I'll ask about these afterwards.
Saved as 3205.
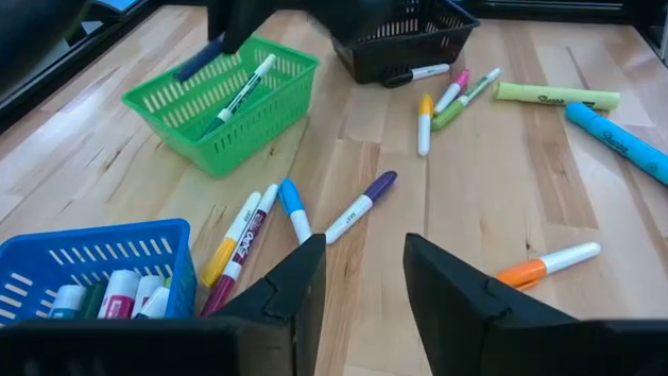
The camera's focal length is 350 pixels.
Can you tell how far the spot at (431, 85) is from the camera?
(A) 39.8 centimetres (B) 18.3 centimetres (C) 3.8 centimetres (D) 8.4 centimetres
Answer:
(A) 39.8 centimetres
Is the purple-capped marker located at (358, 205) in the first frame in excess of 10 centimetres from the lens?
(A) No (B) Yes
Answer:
(B) Yes
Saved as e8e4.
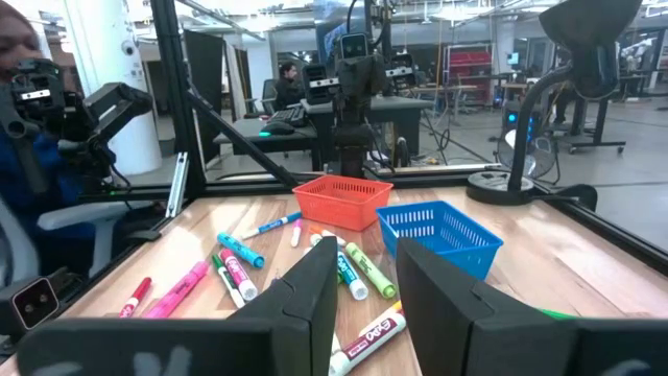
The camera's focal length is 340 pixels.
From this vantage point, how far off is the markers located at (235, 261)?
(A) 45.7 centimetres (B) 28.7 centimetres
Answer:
(A) 45.7 centimetres
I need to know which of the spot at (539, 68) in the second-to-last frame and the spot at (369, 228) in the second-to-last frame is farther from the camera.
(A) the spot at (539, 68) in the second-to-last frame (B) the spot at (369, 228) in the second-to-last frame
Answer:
(A) the spot at (539, 68) in the second-to-last frame
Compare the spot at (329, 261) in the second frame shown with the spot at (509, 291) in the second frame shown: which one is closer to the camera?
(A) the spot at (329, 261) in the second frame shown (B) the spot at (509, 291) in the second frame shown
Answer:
(A) the spot at (329, 261) in the second frame shown
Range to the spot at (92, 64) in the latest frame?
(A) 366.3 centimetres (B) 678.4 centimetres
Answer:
(A) 366.3 centimetres
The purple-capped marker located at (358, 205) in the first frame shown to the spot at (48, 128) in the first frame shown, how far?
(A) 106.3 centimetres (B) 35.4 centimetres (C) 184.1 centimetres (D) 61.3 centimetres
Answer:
(B) 35.4 centimetres
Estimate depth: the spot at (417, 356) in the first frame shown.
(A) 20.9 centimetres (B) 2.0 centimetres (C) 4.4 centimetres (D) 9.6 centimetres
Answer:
(A) 20.9 centimetres
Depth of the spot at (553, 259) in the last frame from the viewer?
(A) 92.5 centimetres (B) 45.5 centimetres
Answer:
(B) 45.5 centimetres
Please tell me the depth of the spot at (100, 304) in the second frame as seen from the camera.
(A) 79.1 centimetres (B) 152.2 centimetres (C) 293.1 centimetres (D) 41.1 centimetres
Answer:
(D) 41.1 centimetres
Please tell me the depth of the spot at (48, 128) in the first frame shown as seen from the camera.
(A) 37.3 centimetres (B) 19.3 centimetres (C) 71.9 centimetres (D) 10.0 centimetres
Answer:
(A) 37.3 centimetres
